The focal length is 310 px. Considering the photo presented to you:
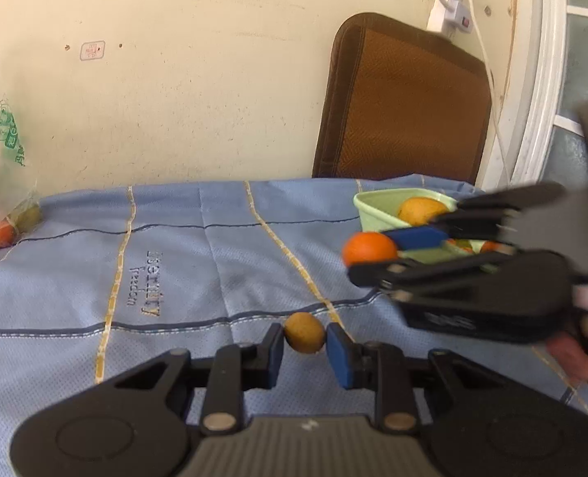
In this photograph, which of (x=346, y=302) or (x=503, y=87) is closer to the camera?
(x=346, y=302)

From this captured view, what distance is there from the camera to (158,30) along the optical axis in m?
0.290

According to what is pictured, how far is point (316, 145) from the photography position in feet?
1.453

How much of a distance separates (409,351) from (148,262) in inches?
8.75

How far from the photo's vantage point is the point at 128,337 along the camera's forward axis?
0.546ft

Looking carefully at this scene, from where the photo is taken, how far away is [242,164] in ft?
1.383

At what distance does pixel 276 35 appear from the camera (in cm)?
34.3

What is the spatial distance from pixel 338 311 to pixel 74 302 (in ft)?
0.663

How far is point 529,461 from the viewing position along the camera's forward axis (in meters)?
0.033

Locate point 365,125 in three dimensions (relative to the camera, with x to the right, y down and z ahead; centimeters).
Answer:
(10.5, -17.1, 43.0)

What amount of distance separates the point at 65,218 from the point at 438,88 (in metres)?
0.592

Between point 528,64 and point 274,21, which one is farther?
point 528,64

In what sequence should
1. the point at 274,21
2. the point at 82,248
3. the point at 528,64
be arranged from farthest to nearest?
the point at 528,64, the point at 274,21, the point at 82,248

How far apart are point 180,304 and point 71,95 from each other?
0.323 metres

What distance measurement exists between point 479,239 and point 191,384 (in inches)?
7.35

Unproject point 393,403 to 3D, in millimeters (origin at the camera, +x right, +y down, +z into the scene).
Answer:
(23, 39, 62)

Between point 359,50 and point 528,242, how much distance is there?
1.169 feet

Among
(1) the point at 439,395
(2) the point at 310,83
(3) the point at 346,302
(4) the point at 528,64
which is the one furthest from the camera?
(4) the point at 528,64

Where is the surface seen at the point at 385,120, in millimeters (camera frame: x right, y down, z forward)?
(139, -186, 435)

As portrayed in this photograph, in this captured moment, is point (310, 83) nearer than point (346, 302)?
No

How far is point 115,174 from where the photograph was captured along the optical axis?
35.9cm

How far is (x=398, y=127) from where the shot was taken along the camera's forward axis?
1.471 feet

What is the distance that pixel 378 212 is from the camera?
271 millimetres
